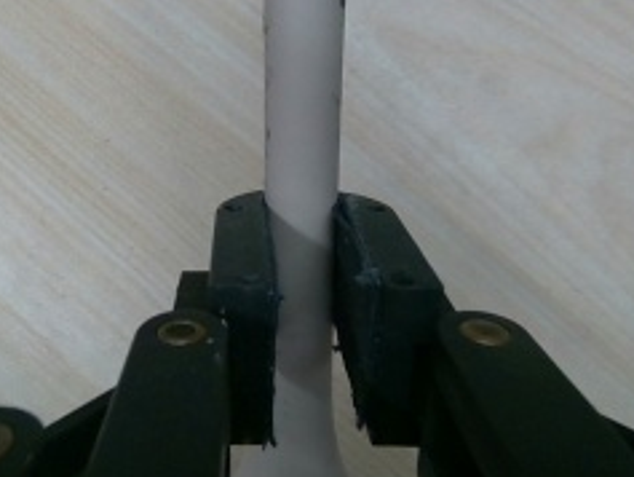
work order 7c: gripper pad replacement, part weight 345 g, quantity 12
### Checking: how far is the point at (226,73) from my camera right now in centimetres?
I'd estimate 17.4 centimetres.

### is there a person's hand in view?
no, none visible

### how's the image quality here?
a bit soft and dim

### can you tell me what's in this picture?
a black two-fingered gripper is holding a pale, rod-like object above a light wood-grain surface.

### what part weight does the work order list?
the work order lists a part weight of 345 g.

### How much distance separates the camera from the point at (536,306) in centimetres?
17.4 centimetres, roughly.

